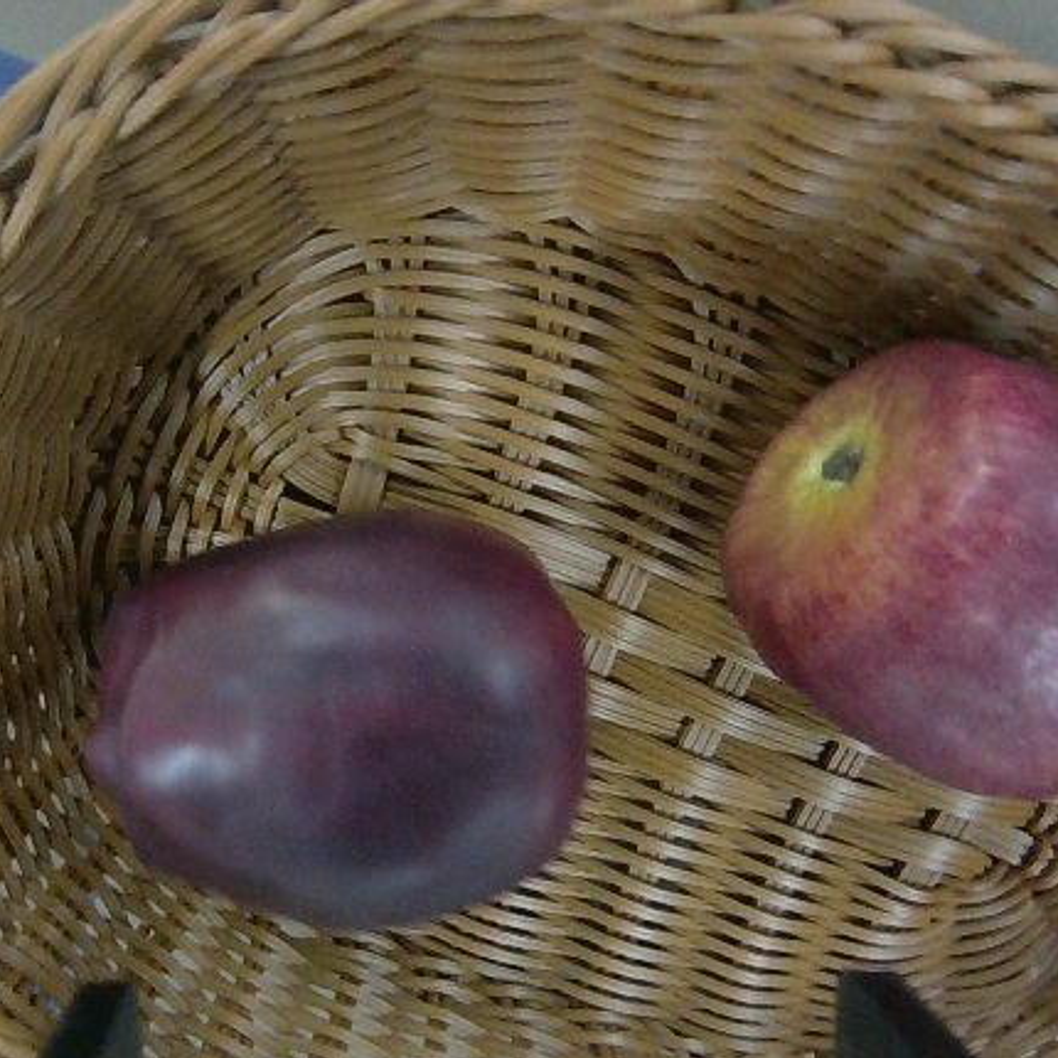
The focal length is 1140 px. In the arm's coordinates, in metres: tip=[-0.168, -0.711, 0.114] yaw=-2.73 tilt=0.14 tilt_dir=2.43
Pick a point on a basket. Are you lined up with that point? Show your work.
Basket: pixel (515, 264)
Spot straight below the gripper: (449, 865)
Error right in the picture ~ 0.021 m
Error up in the picture ~ 0.103 m
Picture right, in the arm's axes = (cos(yaw), sin(yaw)) = (cos(-2.73), sin(-2.73)) = (-0.916, -0.400)
Picture up, in the arm's axes = (-sin(yaw), cos(yaw)) = (0.400, -0.916)
Move = error right * picture right + error up * picture up = 0.021 * (-0.916, -0.400) + 0.103 * (0.400, -0.916) = (0.022, -0.103) m
New position = tip + move = (-0.168, -0.711) + (0.022, -0.103) = (-0.146, -0.814) m
Length of the move = sqrt(0.022**2 + (-0.103)**2) = 0.105 m
Lined up (within 0.02 m)? 0.105 >= 0.02, so no
